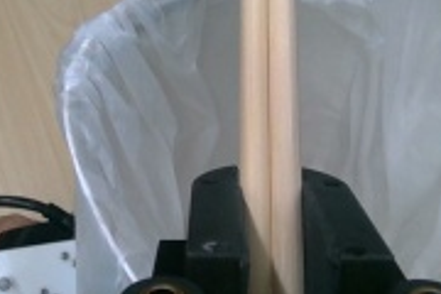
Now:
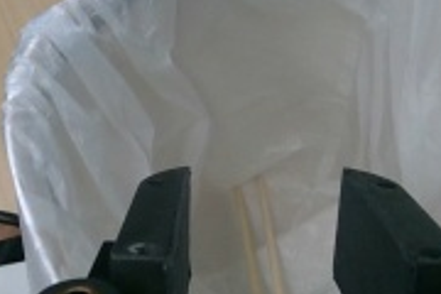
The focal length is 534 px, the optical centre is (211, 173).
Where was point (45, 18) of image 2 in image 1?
[96, 22]
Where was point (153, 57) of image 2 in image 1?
[182, 62]
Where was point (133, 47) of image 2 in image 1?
[167, 52]
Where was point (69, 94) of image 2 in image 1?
[114, 89]
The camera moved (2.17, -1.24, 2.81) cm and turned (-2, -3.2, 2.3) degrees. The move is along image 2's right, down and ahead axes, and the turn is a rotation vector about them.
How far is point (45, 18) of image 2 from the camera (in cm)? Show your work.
Match in image 1: (96, 22)
Lens distortion: small
Corrected for the turn = (96, 22) rotated by (2, 3.2, -2.3) degrees = (120, 8)
Disparity in x = 120 - 45 = 75 px
Pixels from centre = 120 - 211 = -91 px
Depth = (focal length * move right - pixels from centre * move ahead) / disparity = (534 * 2.17 - (-91) * 2.81) / 75 = (1158.78 - (-255.71)) / 75 = 1414.49 / 75 = 18.9 cm
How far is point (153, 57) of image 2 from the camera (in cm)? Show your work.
Match in image 1: (182, 62)
Lens distortion: small
Corrected for the turn = (182, 62) rotated by (2, 3.2, -2.3) degrees = (207, 43)
Disparity in x = 207 - 153 = 54 px
Pixels from centre = 207 - 211 = -4 px
Depth = (focal length * move right - pixels from centre * move ahead) / disparity = (534 * 2.17 - (-4) * 2.81) / 54 = (1158.78 - (-11.24)) / 54 = 1170.02 / 54 = 21.7 cm
